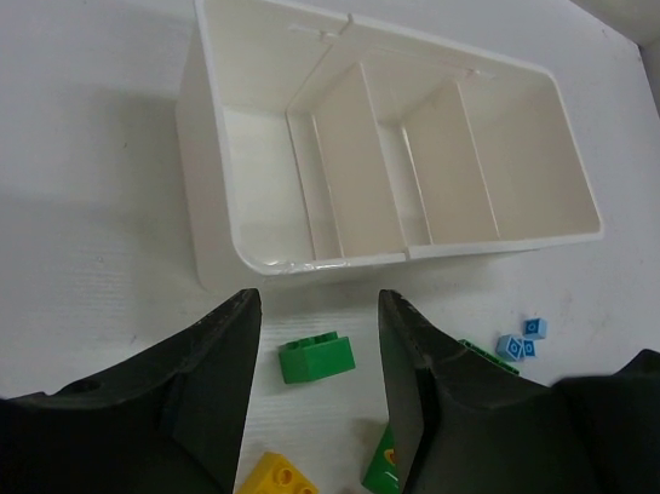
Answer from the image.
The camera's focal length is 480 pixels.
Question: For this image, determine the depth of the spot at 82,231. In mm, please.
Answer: About 250 millimeters

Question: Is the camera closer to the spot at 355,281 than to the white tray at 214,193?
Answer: No

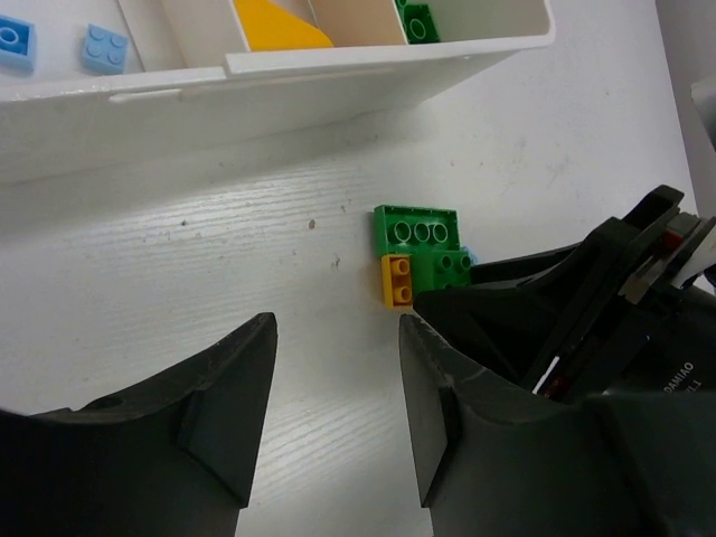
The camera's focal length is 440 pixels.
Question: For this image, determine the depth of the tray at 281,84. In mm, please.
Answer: About 161 millimeters

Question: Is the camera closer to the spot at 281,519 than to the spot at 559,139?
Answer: Yes

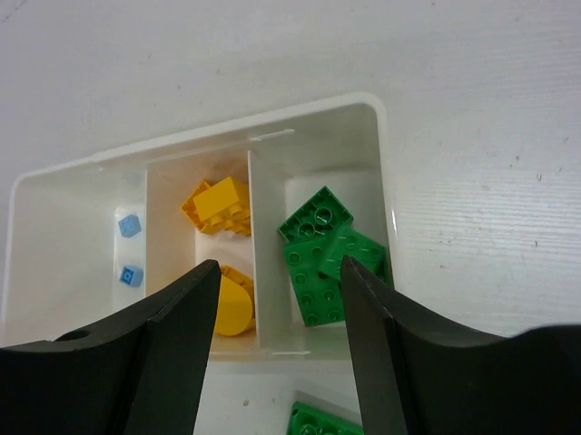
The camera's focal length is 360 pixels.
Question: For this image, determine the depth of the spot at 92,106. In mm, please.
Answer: About 392 millimeters

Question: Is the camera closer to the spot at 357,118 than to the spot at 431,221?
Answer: Yes

